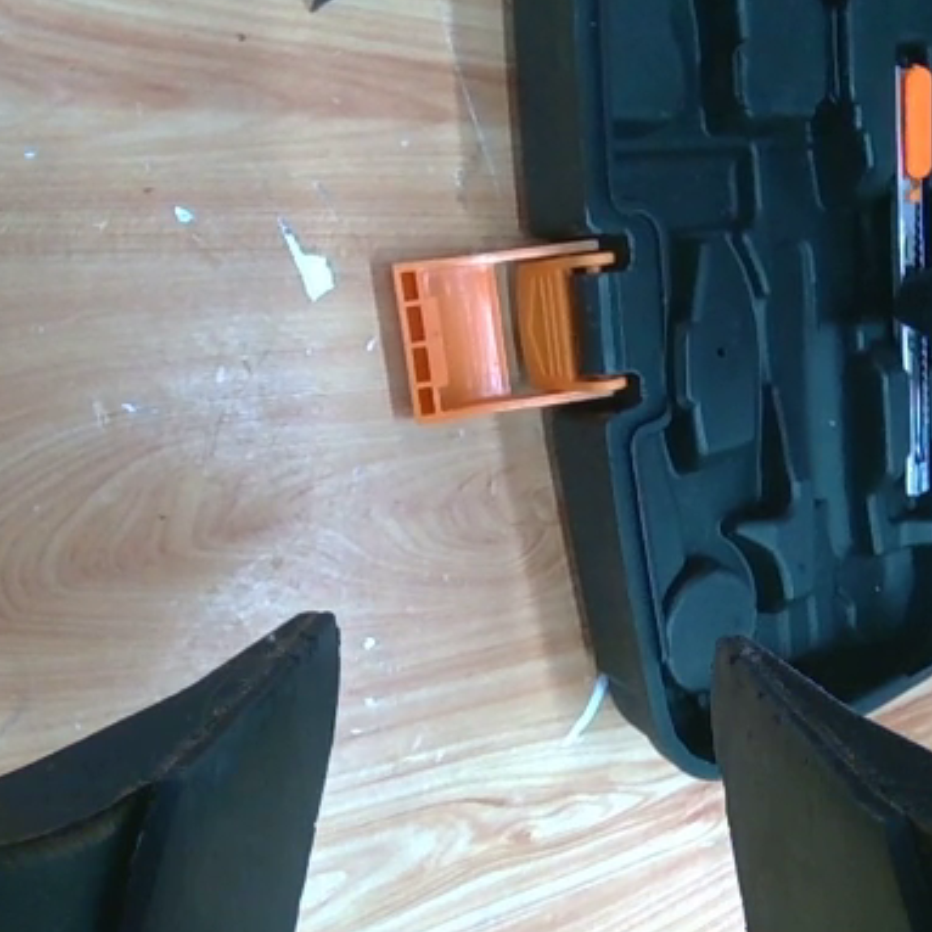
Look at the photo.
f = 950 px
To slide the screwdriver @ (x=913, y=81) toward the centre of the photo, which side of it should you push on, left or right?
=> Right
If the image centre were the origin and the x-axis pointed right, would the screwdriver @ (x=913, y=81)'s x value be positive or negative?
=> Positive
